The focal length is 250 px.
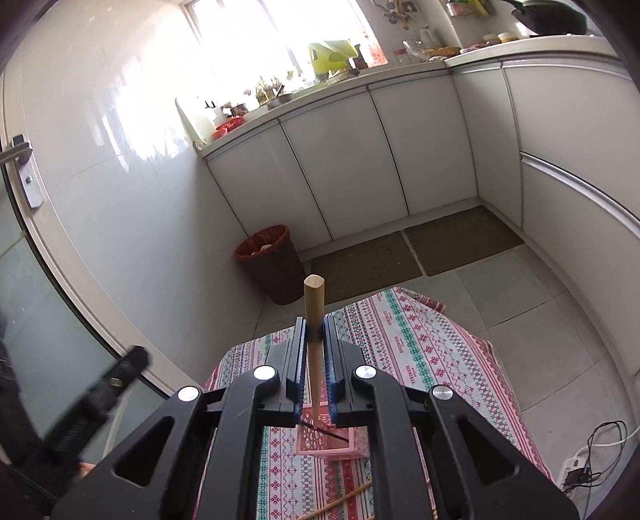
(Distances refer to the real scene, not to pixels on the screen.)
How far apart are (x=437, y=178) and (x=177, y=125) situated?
3.922 ft

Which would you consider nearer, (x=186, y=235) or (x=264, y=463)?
(x=264, y=463)

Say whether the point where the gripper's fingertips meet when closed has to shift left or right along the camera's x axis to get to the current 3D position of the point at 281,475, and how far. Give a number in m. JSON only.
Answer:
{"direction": "left", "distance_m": 0.057}

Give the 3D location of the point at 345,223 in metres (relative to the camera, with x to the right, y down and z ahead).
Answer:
(0.143, -0.197, 1.157)

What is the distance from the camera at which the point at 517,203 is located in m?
0.683

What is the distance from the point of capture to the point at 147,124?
64.5 cm

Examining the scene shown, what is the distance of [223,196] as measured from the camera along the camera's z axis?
1.087 meters

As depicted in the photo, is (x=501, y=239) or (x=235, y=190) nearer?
(x=501, y=239)

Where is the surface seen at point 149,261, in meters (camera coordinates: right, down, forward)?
(-0.486, -0.009, 0.602)

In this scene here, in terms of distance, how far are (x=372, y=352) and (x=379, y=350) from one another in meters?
0.014

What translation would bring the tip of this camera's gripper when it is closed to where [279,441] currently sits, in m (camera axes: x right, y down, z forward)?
(-0.064, 0.277, 0.221)

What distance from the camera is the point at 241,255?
3.510ft

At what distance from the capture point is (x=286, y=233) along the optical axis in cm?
99.2

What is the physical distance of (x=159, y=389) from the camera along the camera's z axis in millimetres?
395

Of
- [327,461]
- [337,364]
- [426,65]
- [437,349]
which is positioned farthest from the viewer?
[426,65]

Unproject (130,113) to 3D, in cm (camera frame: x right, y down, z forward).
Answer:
(-65.6, -53.5, 55.8)

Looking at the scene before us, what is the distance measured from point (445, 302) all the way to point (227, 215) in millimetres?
983

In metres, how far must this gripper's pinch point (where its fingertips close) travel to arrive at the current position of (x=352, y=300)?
0.847

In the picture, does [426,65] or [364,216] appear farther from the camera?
[364,216]

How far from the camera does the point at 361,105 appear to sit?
837 mm

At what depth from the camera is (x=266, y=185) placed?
1062mm

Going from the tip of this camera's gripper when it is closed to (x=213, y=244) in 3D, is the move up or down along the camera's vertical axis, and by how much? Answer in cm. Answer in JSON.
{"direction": "up", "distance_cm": 11.7}

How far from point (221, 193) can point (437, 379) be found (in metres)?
1.114

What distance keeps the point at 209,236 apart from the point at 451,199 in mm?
1110

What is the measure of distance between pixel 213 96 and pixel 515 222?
1746 mm

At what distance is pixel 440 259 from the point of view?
920mm

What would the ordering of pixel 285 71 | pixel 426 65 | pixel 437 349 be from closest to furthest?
pixel 437 349 < pixel 426 65 < pixel 285 71
